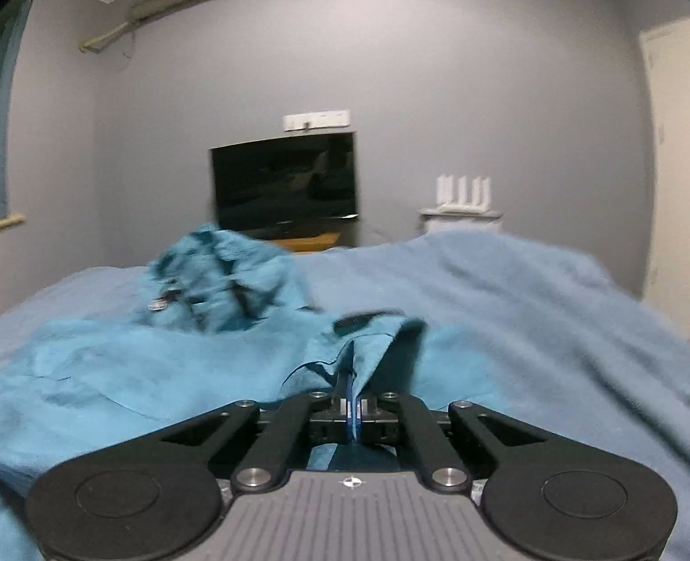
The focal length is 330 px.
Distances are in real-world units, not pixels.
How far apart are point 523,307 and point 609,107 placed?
8.095 feet

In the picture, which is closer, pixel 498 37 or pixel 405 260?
pixel 405 260

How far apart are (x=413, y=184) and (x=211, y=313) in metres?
1.793

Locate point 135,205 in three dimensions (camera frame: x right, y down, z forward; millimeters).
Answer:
(-1562, -578, 2171)

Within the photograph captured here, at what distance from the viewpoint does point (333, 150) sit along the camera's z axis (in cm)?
186.2

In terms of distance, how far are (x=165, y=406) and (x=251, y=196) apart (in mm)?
1803

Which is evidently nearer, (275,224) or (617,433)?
(617,433)

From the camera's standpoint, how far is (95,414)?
262mm

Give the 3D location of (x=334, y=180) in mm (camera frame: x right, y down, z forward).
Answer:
(-59, -568, 1901)

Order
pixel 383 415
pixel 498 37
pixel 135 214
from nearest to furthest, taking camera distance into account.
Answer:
pixel 383 415
pixel 498 37
pixel 135 214

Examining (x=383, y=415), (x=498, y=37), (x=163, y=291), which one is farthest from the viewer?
(x=498, y=37)

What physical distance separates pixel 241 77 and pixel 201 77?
311mm

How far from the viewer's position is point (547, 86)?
175.3cm

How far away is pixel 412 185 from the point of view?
201.6 centimetres

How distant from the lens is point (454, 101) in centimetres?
186.6

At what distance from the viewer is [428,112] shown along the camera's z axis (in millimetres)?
1901

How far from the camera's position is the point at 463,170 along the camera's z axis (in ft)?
6.445

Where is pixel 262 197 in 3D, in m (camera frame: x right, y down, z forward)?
(-0.482, -0.488, 1.938)

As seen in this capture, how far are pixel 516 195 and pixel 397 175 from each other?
2.571 ft

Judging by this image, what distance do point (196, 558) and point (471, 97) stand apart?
91.50 inches

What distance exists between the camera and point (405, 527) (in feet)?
0.142

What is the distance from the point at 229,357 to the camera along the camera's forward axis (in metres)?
0.381

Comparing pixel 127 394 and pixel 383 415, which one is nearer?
pixel 383 415
